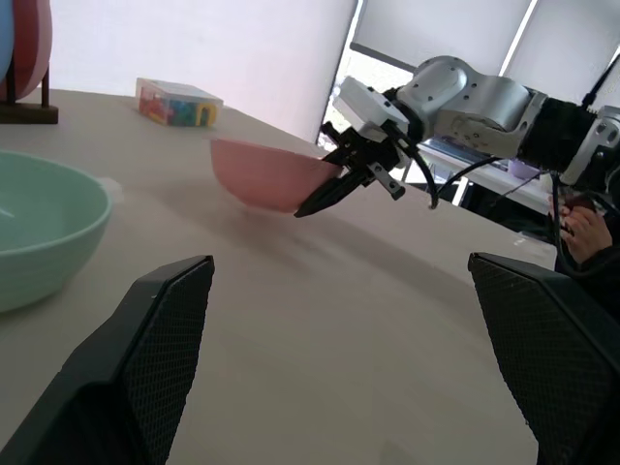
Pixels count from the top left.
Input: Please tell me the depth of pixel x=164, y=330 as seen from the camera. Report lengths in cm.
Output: 7 centimetres
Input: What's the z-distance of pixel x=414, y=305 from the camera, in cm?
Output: 32 centimetres
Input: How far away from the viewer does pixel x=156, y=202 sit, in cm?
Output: 37 centimetres
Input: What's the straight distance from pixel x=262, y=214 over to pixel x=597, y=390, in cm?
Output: 36 centimetres
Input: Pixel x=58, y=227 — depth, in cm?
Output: 26 centimetres
